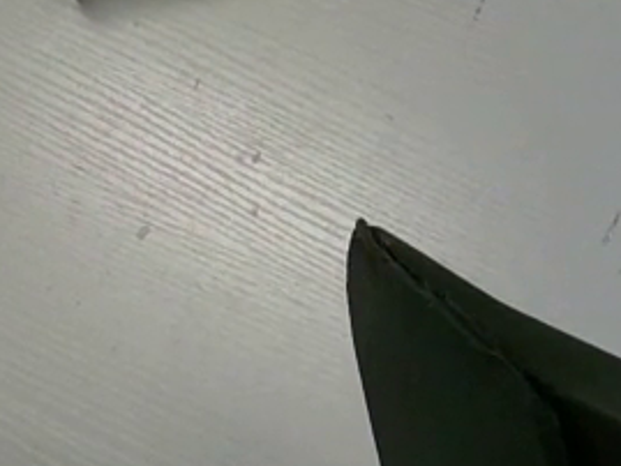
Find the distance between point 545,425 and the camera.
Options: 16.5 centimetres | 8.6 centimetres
8.6 centimetres
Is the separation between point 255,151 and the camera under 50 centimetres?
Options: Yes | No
Yes
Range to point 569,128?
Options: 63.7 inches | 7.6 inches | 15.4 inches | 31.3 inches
15.4 inches
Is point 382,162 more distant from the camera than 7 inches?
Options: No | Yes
Yes
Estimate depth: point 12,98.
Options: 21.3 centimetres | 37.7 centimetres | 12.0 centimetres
37.7 centimetres
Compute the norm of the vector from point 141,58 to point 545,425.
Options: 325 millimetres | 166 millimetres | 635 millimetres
325 millimetres
